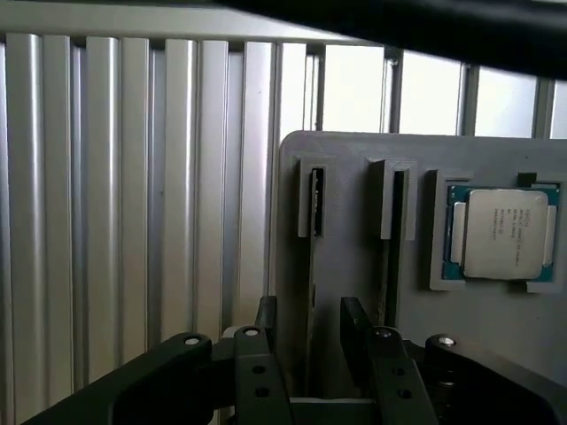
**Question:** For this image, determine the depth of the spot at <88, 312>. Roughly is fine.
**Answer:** 0.19m

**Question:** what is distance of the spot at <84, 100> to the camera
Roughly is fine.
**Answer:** 0.18m

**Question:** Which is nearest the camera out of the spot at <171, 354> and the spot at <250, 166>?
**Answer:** the spot at <171, 354>

